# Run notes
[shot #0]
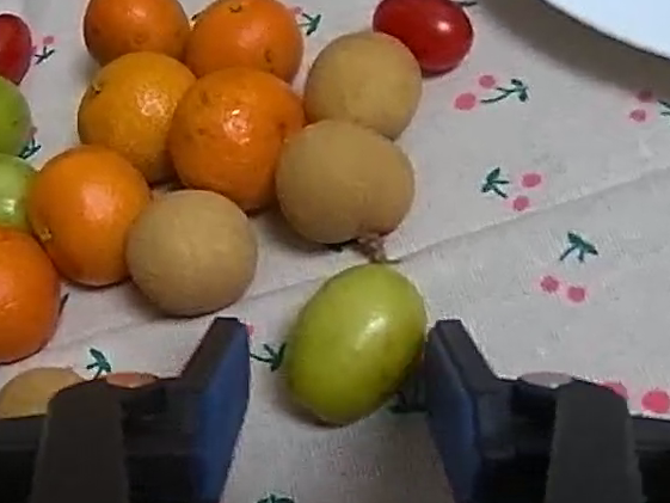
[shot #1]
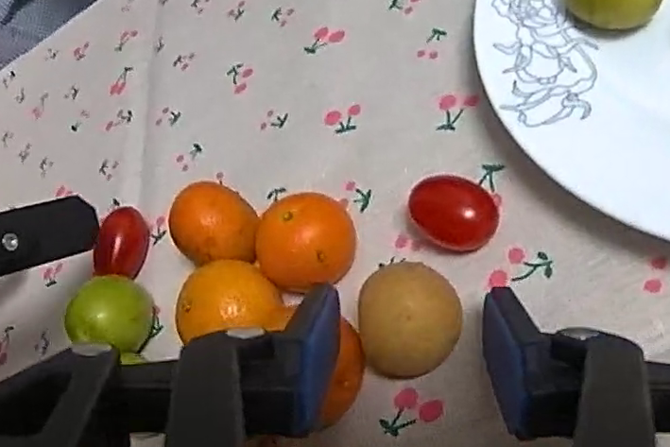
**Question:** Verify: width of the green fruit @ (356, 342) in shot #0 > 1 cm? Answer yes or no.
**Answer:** Yes.

